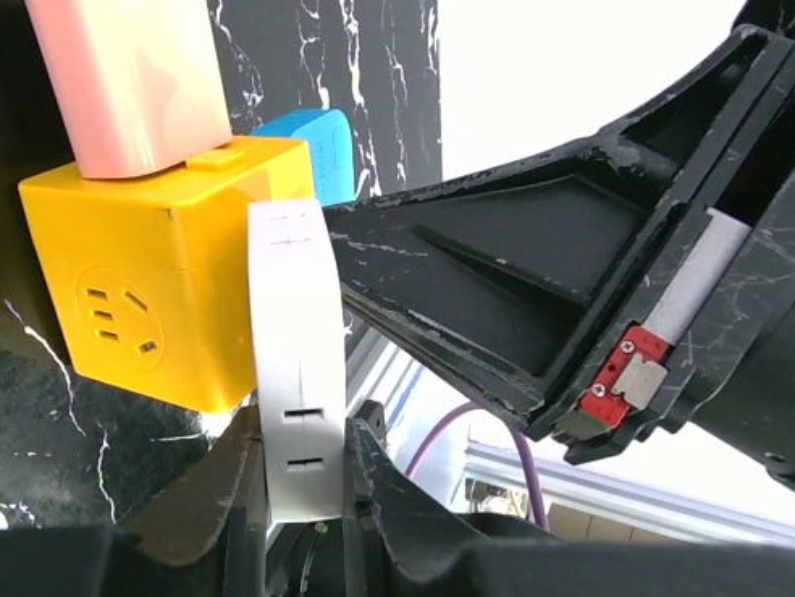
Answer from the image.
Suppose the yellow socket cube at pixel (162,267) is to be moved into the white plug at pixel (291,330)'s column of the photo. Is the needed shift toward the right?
Yes.
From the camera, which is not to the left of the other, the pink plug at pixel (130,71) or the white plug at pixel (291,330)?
The white plug.
